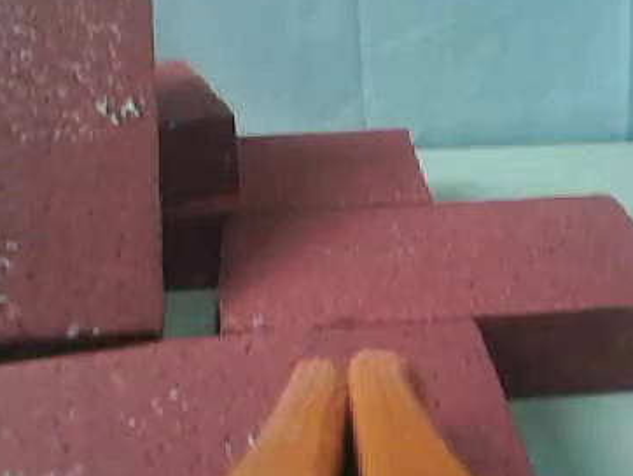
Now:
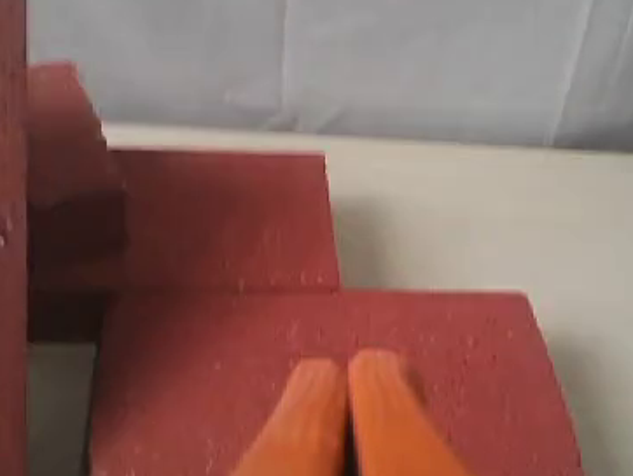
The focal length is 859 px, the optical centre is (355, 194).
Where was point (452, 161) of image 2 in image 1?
[527, 154]
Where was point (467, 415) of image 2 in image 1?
[572, 270]
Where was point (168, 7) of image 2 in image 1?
[259, 34]
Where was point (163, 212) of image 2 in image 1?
[267, 166]
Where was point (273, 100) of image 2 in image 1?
[355, 118]
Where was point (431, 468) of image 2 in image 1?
on the gripper
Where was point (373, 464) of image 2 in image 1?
on the gripper
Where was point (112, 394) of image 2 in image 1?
[235, 270]
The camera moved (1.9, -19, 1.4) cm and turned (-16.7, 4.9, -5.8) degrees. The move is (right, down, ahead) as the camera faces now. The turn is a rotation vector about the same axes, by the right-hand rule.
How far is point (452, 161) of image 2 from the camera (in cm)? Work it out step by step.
Same point in image 1: (527, 154)
Lens distortion: small
Corrected for the turn = (527, 154) rotated by (16.7, -4.9, 5.8) degrees = (475, -90)
Parallax in y = -90 - 161 = -251 px
Pixels from centre = -90 - 194 = -284 px
Depth = (focal length × move down - pixels from centre × move ahead) / parallax = (859 × (-19) - (-284) × 1.4) / (-251) = (-16321 - (-397.6)) / (-251) = -15923.4 / (-251) = 63.4 cm
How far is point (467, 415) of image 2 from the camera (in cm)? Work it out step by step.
Same point in image 1: (572, 270)
Lens distortion: small
Corrected for the turn = (572, 270) rotated by (16.7, -4.9, 5.8) degrees = (501, 36)
Parallax in y = 36 - 415 = -379 px
Pixels from centre = 36 - 194 = -158 px
Depth = (focal length × move down - pixels from centre × move ahead) / parallax = (859 × (-19) - (-158) × 1.4) / (-379) = (-16321 - (-221.2)) / (-379) = -16099.8 / (-379) = 42.5 cm
